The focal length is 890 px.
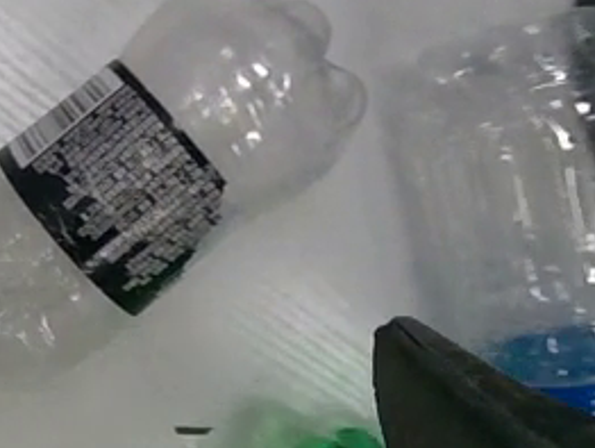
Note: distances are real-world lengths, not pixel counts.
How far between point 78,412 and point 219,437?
0.147 feet

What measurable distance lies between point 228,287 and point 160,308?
0.073ft

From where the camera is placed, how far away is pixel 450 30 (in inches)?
11.71

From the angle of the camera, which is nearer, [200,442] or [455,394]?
[455,394]

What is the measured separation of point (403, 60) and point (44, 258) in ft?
0.464

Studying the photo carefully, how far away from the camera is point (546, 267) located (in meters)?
0.255

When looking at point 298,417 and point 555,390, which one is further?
point 298,417

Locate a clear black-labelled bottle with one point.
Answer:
(123, 192)

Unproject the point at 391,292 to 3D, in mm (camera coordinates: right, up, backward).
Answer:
(29, -22, -293)

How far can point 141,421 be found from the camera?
269 mm

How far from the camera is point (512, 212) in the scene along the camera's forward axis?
0.842 ft

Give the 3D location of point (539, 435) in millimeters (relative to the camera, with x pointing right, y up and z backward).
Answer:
(25, -22, -97)

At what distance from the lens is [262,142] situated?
22.0 centimetres

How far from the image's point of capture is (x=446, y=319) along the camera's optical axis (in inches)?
11.44

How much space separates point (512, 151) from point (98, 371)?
13.5 cm

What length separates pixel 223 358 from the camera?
0.906 feet

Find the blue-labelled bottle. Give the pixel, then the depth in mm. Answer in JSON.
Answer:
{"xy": [555, 226], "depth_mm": 254}

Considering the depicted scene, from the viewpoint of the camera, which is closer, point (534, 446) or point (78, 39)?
point (534, 446)

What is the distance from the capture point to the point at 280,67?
0.219 metres
